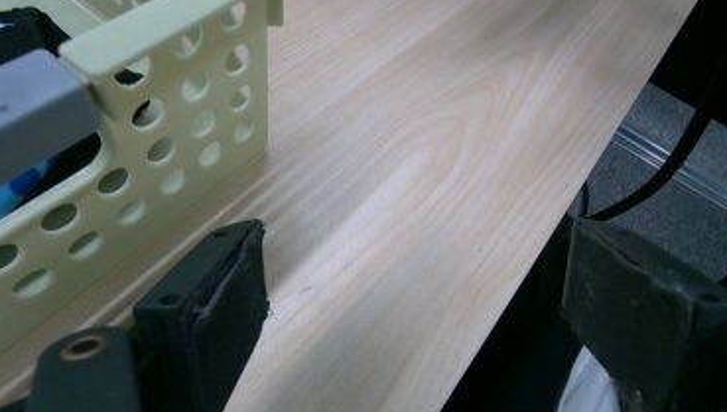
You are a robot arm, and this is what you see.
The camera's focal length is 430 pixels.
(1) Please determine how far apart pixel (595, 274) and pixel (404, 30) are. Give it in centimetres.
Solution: Around 18.5 cm.
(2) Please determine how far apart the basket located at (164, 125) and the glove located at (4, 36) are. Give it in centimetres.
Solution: Around 8.5 cm.
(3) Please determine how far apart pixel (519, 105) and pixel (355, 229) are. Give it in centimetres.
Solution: Around 11.3 cm.
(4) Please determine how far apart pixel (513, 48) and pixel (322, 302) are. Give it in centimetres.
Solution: Around 18.1 cm.
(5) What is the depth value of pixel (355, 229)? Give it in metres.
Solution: Around 0.162 m.
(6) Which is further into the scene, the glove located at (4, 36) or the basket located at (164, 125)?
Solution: The glove.
